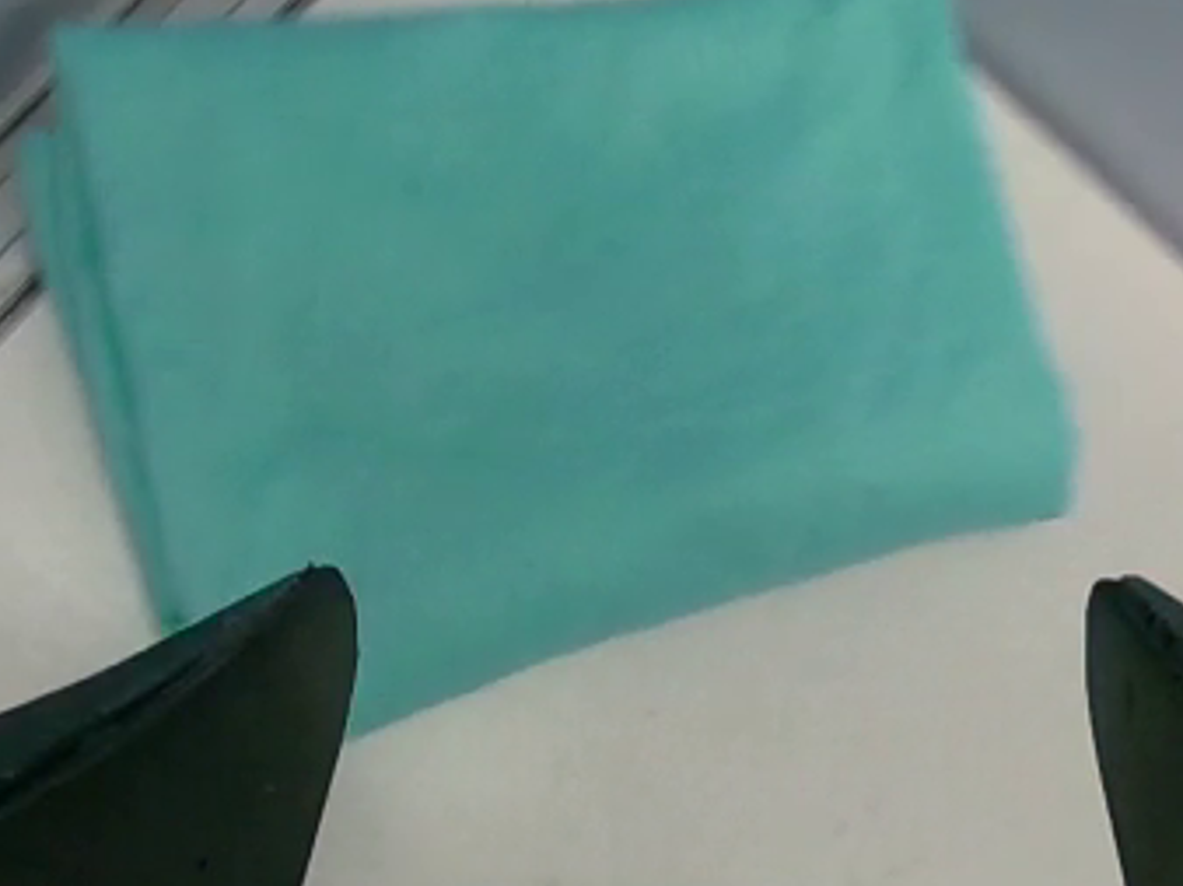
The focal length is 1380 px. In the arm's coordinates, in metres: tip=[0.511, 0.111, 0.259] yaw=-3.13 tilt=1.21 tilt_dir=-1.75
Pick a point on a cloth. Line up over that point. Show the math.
Cloth: pixel (593, 320)
Where the gripper would land: (344, 734)
Gap right in the image ~ 0.053 m
Gap up in the image ~ 0.115 m
Image right, in the arm's axes = (cos(yaw), sin(yaw)) = (cos(-3.13), sin(-3.13)) = (-1.000, -0.012)
Image up, in the arm's axes = (-sin(yaw), cos(yaw)) = (0.012, -1.000)
Move = gap right * image right + gap up * image up = 0.053 * (-1.000, -0.012) + 0.115 * (0.012, -1.000) = (-0.052, -0.116) m
Target = tip + move = (0.511, 0.111) + (-0.052, -0.116) = (0.459, -0.005) m
Length of the move = sqrt((-0.052)**2 + (-0.116)**2) = 0.127 m
Lined up to begin with (within 0.02 m)? 0.127 >= 0.02, so no
